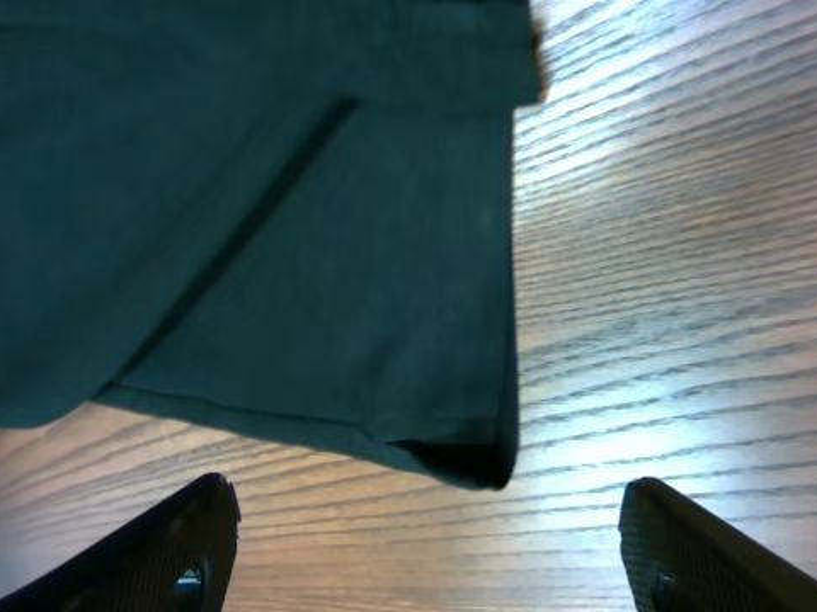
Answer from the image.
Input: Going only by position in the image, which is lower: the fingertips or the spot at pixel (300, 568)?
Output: the spot at pixel (300, 568)
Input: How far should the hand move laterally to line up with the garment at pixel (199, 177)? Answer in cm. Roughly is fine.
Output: 9 cm left
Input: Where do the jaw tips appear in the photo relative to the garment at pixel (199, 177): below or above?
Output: below
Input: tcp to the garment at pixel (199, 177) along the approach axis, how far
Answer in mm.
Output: 138 mm
